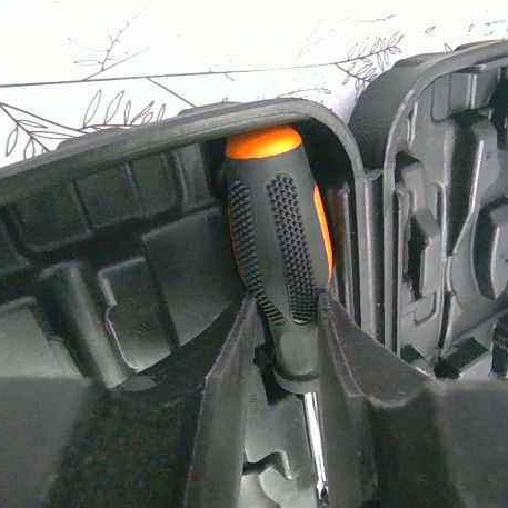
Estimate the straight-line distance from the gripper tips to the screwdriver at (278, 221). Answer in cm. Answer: 3.4
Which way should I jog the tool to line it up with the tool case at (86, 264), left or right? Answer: left
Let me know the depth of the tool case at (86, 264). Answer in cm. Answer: 10.9
